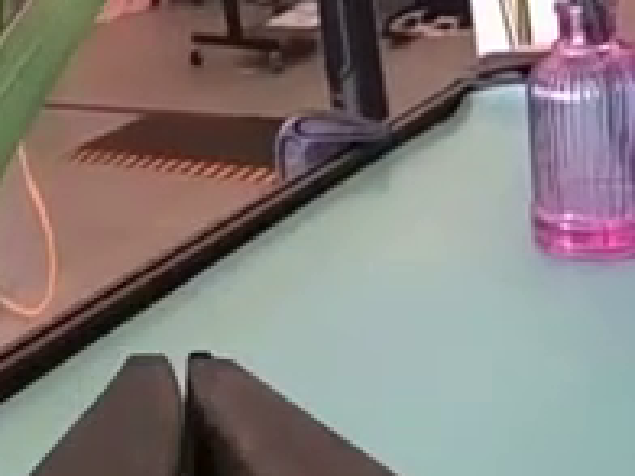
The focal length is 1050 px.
whats closer to the camera pixel (8,254) or pixel (183,471)
Tell me briefly.

Looks like pixel (183,471).

camera to pixel (426,56) distance pls
Answer in a sentence.

The depth is 3.86 m.

What's the camera depth reading for pixel (374,37)? Answer in a sentence.

Pixel (374,37) sits about 2.74 m away.

Say how far pixel (144,195) is from pixel (490,432). Tell me briefly.

Close to 2.94 m.

Camera-to-pixel (490,432) range? Answer in a sentence.

That's 0.44 m.

please estimate depth for pixel (144,195)
Tell me briefly.

Roughly 3.30 m.

Guess how far pixel (95,66) is from the lens. Answer in a sentence.

Its depth is about 5.07 m.

